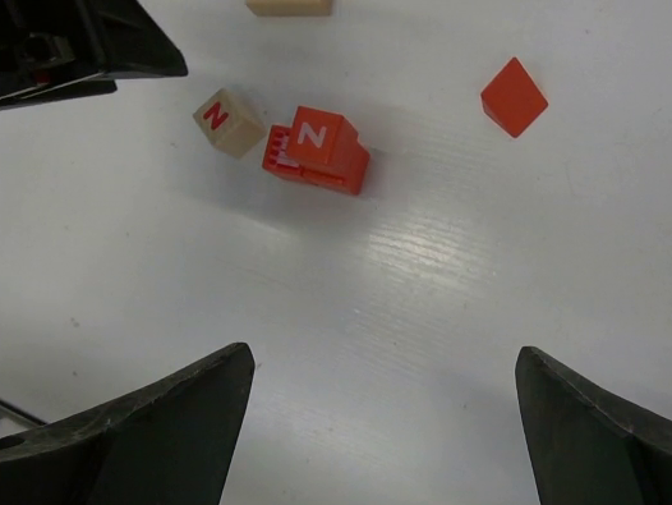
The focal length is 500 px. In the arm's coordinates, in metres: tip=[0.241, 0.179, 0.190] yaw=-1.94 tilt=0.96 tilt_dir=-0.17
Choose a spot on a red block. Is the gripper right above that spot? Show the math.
Red block: pixel (512, 99)
Spot straight below the gripper: (466, 340)
Error right in the picture ≈ 0.031 m
Error up in the picture ≈ 0.146 m
Picture right, in the arm's axes = (cos(yaw), sin(yaw)) = (cos(-1.94), sin(-1.94)) = (-0.361, -0.933)
Picture up, in the arm's axes = (-sin(yaw), cos(yaw)) = (0.933, -0.361)
Move = error right × picture right + error up × picture up = 0.031 × (-0.361, -0.933) + 0.146 × (0.933, -0.361) = (0.125, -0.082) m
New position = tip + move = (0.241, 0.179) + (0.125, -0.082) = (0.366, 0.097) m
Length of the move = √(0.125² + (-0.082)²) = 0.149 m
Lined up (within 0.02 m)? 0.149 ≥ 0.02, so no
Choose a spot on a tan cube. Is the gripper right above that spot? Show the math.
Tan cube: pixel (229, 123)
Spot straight below the gripper: (466, 340)
Error right in the picture ≈ -0.152 m
Error up in the picture ≈ 0.143 m
Picture right, in the arm's axes = (cos(yaw), sin(yaw)) = (cos(-1.94), sin(-1.94)) = (-0.361, -0.933)
Picture up, in the arm's axes = (-sin(yaw), cos(yaw)) = (0.933, -0.361)
Move = error right × picture right + error up × picture up = -0.152 × (-0.361, -0.933) + 0.143 × (0.933, -0.361) = (0.188, 0.090) m
New position = tip + move = (0.241, 0.179) + (0.188, 0.090) = (0.429, 0.269) m
Length of the move = √(0.188² + 0.090²) = 0.208 m
Lined up (within 0.02 m)? 0.208 ≥ 0.02, so no
